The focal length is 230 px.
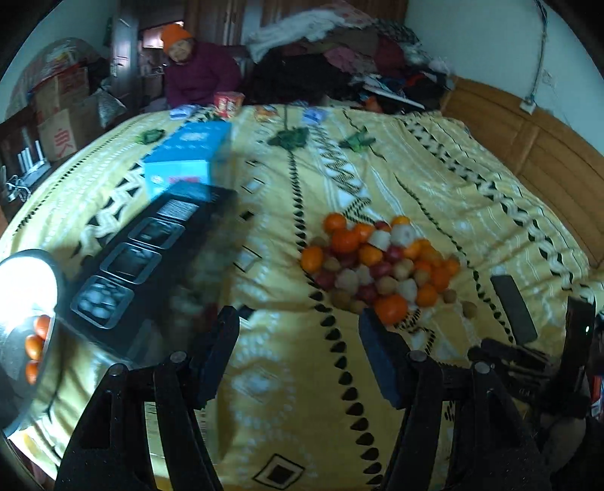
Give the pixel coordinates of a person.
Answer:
[196,68]

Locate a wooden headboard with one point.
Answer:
(529, 143)

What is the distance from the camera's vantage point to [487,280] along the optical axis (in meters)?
0.34

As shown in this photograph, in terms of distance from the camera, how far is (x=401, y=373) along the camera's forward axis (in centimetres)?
6.5

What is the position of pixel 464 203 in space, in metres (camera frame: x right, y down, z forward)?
(0.467, -0.139, 0.536)

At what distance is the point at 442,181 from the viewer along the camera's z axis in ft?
2.05

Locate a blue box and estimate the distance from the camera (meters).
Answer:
(188, 158), 0.208 meters

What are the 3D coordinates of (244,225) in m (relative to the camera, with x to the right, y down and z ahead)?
(-0.091, -0.041, 0.360)

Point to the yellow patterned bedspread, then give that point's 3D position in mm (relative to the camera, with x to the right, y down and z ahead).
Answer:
(287, 377), at (-14, 124, 205)

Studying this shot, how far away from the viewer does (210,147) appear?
0.23 m

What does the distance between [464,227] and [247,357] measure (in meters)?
0.53

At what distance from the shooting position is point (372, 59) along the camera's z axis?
3.399 feet

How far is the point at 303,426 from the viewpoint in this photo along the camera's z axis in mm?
169

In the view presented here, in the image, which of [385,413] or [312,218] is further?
[312,218]

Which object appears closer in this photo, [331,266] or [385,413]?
[385,413]

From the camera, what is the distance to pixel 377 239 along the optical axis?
12.27 inches

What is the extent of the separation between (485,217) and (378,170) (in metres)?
0.33

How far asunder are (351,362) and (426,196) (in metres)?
0.49

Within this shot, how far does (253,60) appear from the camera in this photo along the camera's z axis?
3.591ft

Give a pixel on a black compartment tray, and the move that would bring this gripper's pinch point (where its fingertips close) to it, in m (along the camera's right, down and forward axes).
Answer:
(124, 261), offset (-0.115, -0.029, -0.012)

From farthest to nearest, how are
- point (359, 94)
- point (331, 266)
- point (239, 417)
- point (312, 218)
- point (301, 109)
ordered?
point (359, 94), point (301, 109), point (312, 218), point (331, 266), point (239, 417)

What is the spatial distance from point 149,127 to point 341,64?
3.801 ft

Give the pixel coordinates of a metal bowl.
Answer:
[15, 362]
